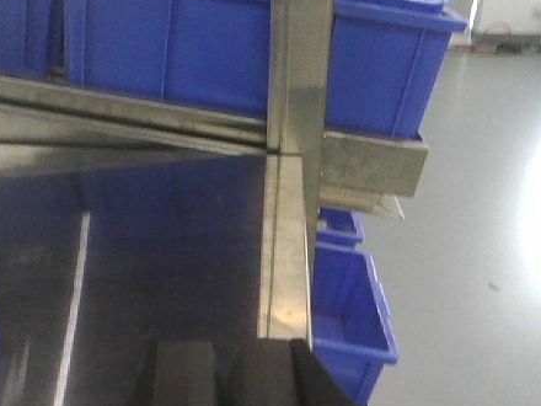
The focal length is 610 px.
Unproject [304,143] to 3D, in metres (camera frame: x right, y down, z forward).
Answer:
(0.038, -0.068, 0.694)

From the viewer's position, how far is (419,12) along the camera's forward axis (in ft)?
2.31

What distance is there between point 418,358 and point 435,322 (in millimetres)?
166

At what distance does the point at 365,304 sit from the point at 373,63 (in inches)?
24.31

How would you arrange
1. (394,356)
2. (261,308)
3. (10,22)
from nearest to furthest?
(261,308) → (10,22) → (394,356)

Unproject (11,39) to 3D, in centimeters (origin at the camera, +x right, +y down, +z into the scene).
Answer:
(-33.1, -20.9, 76.7)

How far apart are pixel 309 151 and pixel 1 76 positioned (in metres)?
0.38

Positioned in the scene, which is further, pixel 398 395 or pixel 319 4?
pixel 398 395

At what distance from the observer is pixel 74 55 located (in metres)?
0.73

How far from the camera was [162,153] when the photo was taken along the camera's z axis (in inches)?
27.12

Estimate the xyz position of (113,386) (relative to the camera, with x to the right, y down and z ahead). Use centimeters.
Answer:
(-9.0, 10.6, 34.3)

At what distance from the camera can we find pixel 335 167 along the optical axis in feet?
2.47

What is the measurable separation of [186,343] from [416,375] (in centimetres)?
146.9

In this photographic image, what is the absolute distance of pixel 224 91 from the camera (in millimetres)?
746

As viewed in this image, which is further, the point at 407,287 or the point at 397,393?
the point at 407,287

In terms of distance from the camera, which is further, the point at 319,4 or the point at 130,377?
the point at 319,4

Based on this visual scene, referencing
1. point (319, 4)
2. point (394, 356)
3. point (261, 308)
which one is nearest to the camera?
point (261, 308)

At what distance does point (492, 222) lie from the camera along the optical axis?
7.294 ft

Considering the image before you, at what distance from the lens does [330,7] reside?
0.63 m

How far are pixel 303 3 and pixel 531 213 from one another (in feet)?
6.25

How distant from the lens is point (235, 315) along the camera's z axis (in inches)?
16.16

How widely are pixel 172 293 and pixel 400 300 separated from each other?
1418 mm

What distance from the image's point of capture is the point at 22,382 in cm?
34.2
